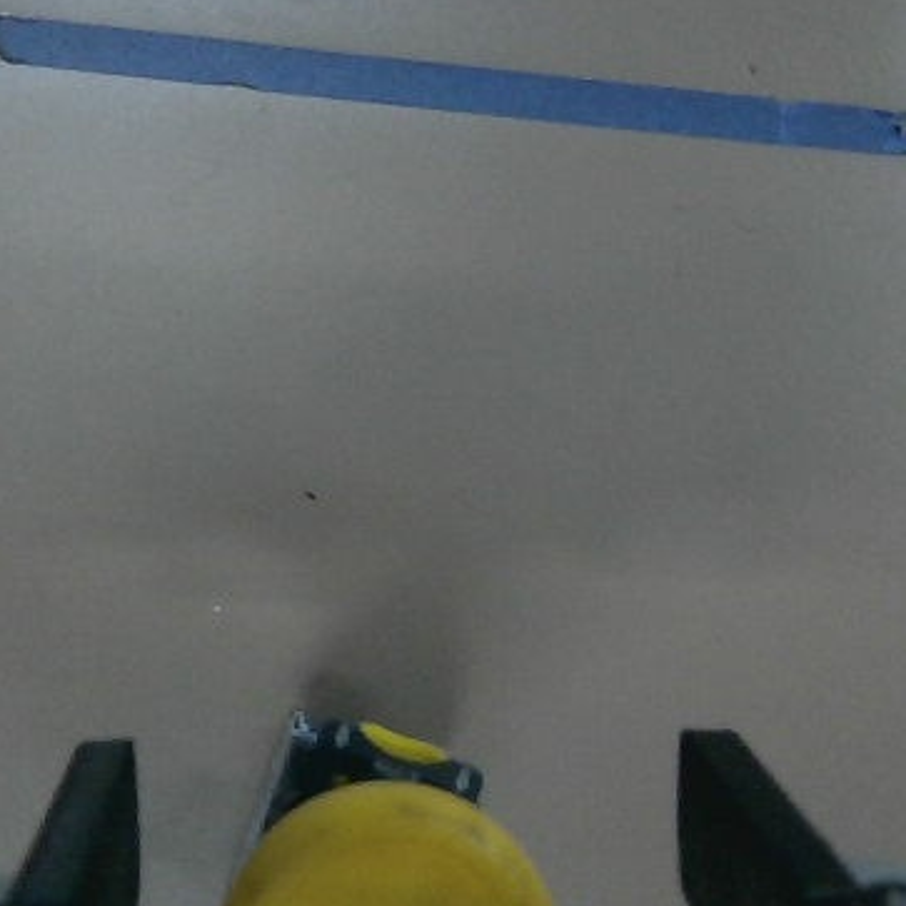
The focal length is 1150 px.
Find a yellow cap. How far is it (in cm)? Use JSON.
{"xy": [388, 874], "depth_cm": 16.5}
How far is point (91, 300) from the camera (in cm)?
21.6
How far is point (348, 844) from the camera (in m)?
0.168
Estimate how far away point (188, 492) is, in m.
0.209
